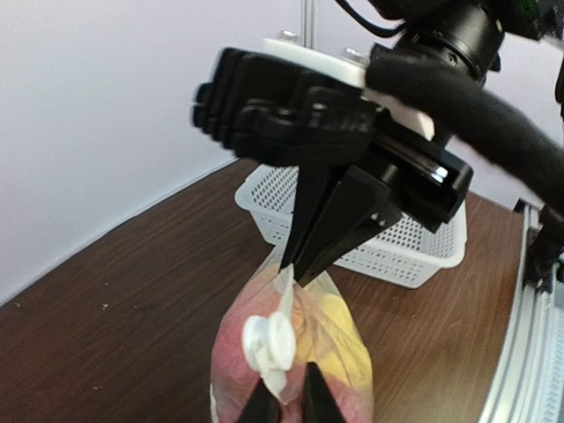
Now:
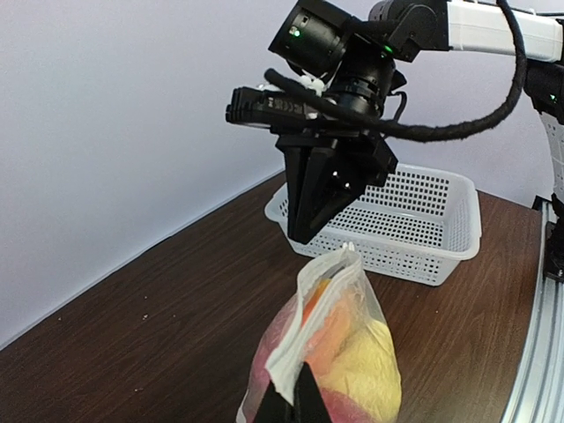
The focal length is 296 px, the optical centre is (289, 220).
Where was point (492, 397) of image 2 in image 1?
[464, 410]
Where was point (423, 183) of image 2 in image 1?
hidden
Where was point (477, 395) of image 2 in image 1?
[449, 407]
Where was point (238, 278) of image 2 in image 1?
[204, 266]
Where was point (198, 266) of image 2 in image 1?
[163, 251]
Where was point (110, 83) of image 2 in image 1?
[78, 48]
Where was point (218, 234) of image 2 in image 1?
[186, 216]
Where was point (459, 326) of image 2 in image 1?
[435, 333]
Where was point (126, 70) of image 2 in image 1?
[97, 34]
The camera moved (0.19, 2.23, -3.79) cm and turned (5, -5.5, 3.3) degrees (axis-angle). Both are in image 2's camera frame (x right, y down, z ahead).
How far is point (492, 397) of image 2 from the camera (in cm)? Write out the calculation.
Same point in image 1: (464, 410)
Lens distortion: too large to triangulate
Depth ~ 27.2 cm
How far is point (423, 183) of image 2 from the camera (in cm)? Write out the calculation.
Same point in image 1: hidden, so can't triangulate
Depth ~ 57.4 cm
